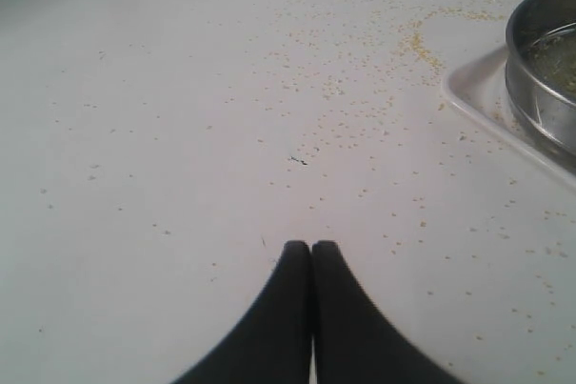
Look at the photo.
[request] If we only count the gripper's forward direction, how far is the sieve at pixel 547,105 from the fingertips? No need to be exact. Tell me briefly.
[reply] The sieve at pixel 547,105: 7 in.
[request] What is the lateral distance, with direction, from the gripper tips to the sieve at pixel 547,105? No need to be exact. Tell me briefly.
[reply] Looks like 6 in to the right.
